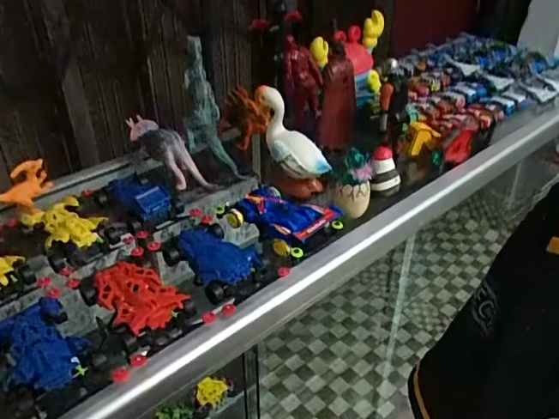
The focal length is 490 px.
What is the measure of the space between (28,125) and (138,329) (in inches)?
25.34

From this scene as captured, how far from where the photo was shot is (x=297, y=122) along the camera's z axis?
0.830 m

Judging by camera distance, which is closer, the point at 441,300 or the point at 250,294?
the point at 250,294

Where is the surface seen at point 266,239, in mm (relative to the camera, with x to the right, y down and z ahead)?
(-15, 34, 572)

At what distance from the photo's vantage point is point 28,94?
0.878 meters

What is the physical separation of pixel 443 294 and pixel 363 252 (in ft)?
5.319

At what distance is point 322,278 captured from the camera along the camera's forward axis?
55.1cm

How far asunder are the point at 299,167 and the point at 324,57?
1.028 feet

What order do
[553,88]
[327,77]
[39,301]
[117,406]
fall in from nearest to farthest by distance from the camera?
1. [117,406]
2. [39,301]
3. [327,77]
4. [553,88]

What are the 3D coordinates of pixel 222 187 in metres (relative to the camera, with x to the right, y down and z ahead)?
(-0.103, -0.039, 0.890)

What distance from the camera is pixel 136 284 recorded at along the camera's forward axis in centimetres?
48.8

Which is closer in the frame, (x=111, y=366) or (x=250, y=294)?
(x=111, y=366)

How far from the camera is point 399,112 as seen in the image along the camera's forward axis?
2.236 feet

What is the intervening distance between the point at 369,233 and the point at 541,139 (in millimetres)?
468

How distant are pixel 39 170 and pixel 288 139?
1.063ft

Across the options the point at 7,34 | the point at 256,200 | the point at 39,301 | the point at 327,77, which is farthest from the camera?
the point at 7,34

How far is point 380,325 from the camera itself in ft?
6.149

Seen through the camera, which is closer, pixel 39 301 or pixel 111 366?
pixel 111 366

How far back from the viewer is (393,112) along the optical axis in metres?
0.669

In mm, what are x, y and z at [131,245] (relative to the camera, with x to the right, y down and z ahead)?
(-170, 41, 569)

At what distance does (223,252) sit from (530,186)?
223.2 cm

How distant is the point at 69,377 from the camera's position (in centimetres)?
41.5

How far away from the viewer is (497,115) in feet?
2.933
